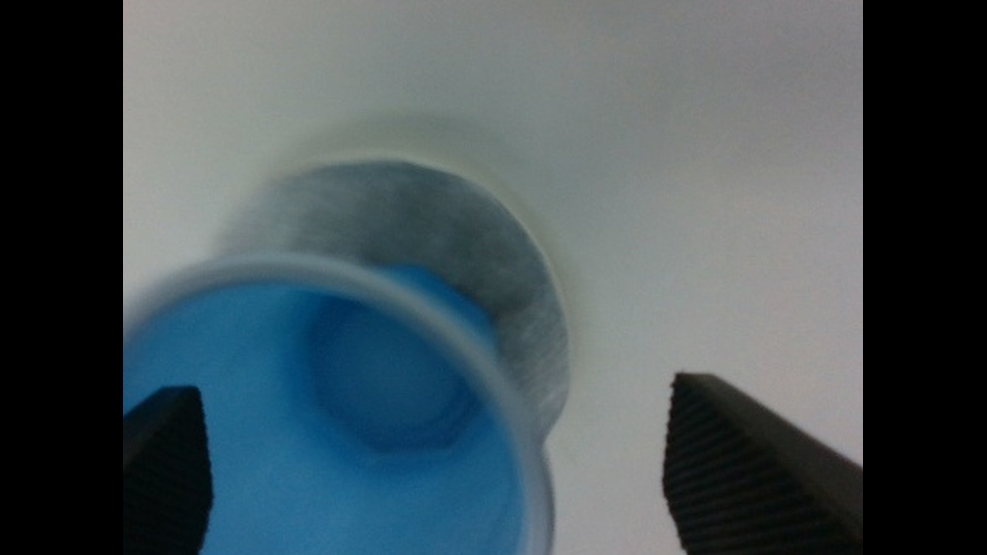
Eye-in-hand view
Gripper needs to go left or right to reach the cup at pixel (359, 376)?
left

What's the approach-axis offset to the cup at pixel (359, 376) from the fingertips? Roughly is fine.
5 centimeters

